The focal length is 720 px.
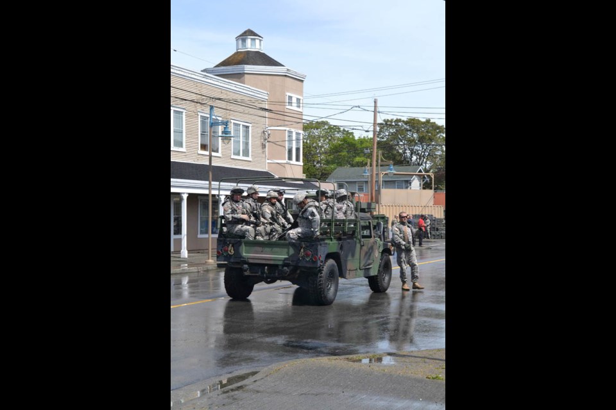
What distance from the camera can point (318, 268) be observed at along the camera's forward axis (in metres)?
13.6

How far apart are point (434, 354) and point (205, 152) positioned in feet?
73.6

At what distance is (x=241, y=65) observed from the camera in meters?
39.3

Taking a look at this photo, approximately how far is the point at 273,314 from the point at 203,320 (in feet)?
4.45

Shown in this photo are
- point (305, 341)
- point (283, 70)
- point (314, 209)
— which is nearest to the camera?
point (305, 341)

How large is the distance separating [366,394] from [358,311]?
6616mm

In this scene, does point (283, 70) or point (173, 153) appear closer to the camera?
point (173, 153)

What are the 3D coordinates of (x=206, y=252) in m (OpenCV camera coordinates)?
(-4.20, 1.96, 29.77)

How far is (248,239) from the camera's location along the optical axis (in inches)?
552

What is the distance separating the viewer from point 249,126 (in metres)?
33.2

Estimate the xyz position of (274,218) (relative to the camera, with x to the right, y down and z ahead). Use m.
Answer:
(-0.68, 0.27, 14.69)

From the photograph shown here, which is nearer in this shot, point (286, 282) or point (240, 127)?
point (286, 282)

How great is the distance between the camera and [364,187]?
79188 millimetres

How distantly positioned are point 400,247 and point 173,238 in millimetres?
14183

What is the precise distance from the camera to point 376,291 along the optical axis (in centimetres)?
1634

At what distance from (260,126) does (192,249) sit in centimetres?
762

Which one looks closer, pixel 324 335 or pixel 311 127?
pixel 324 335

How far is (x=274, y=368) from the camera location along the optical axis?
26.5 feet

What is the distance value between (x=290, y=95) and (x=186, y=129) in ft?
33.4

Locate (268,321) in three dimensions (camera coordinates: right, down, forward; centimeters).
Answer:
(-67, 197, 1216)

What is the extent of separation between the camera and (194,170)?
28438 mm

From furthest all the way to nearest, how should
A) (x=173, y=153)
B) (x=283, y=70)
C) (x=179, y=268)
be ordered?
(x=283, y=70) → (x=173, y=153) → (x=179, y=268)

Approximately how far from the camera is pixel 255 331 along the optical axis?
11.1 m
